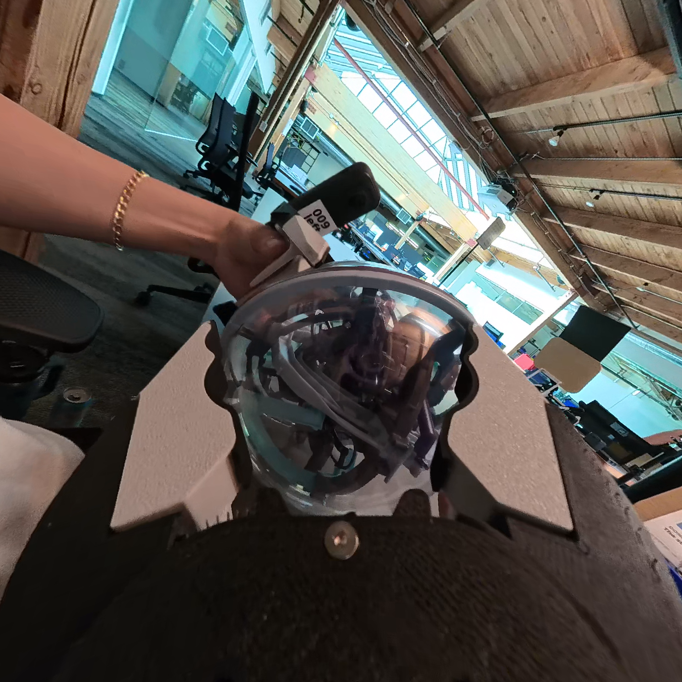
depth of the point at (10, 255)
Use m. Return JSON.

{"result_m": 0.237}

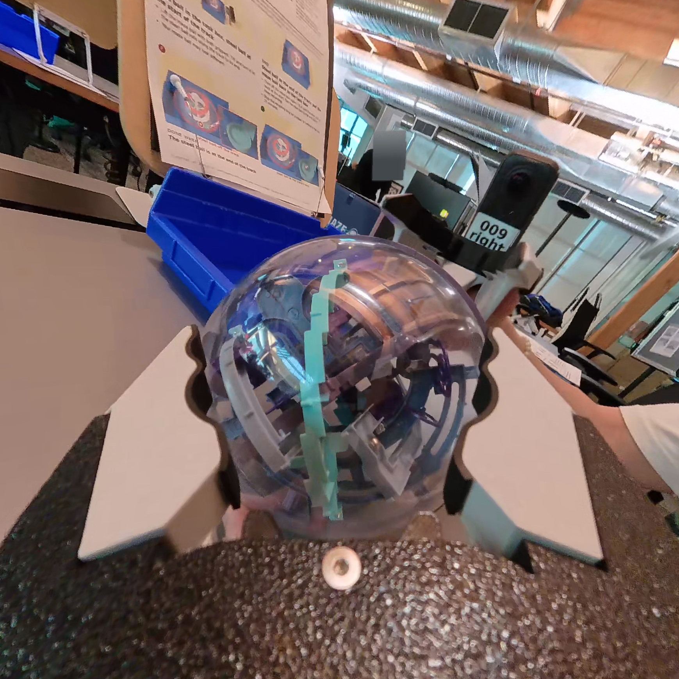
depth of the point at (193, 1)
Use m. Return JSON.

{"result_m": 0.360}

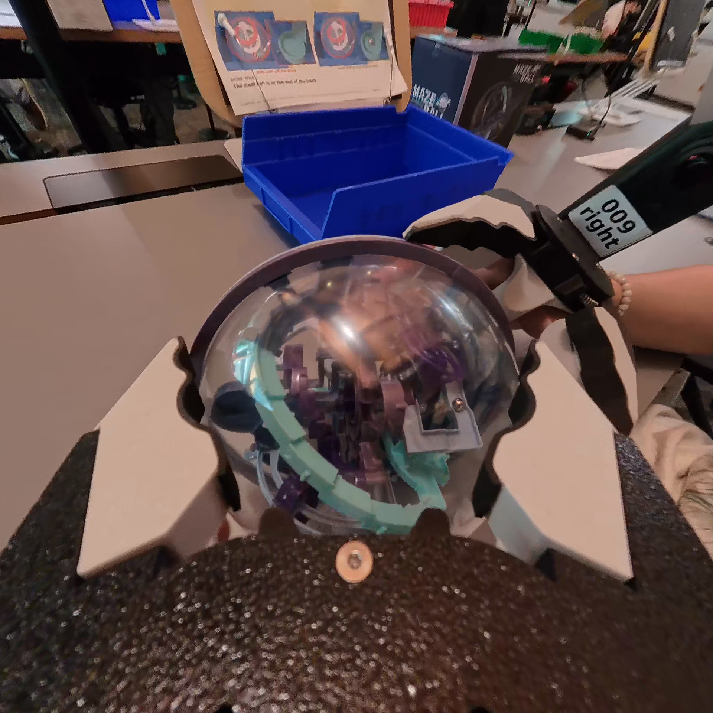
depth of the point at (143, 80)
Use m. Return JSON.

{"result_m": 1.263}

